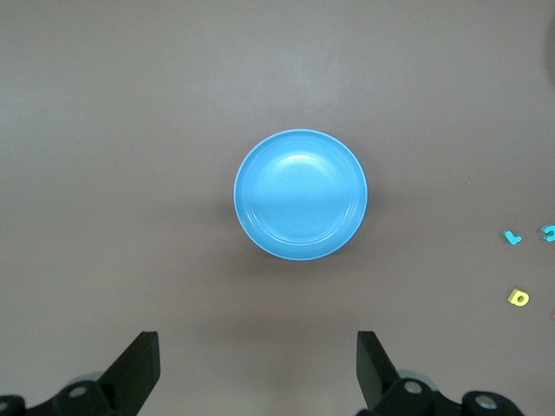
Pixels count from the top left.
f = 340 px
### Using depth, how far is the spot at (361, 204) from the spot at (153, 150)?
325 millimetres

### What's the camera depth reading for the spot at (85, 199)?
That's 536 millimetres.

### The spot at (55, 16) from the spot at (363, 239), distance?
I'd say 560 millimetres.

### Say the depth of the spot at (153, 150).
That's 514 millimetres.

### What's the distance from my viewpoint to the spot at (361, 204)?
Somewhere near 496 millimetres.

### I'd like the distance from the camera to the spot at (55, 16).
476 millimetres from the camera.

